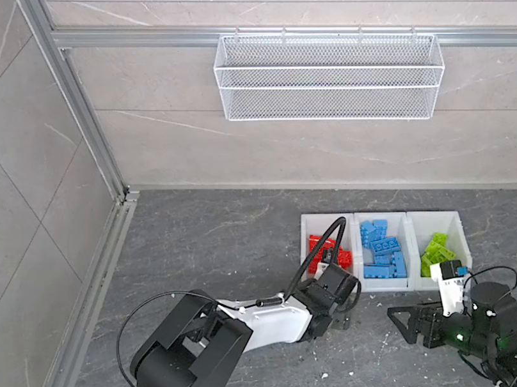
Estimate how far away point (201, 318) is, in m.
0.57
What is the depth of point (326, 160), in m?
1.20
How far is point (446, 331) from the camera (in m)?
0.77
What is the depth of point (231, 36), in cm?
91.1
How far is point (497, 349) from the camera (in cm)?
68.4
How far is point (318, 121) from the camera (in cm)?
111.8
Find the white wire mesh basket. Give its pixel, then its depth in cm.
(359, 66), 93.9 cm
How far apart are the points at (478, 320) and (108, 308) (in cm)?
76.2
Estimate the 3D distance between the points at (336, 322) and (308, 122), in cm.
49.5
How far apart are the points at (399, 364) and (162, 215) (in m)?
0.68
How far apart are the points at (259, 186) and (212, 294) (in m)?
0.35
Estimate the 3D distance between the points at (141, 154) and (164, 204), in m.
0.14
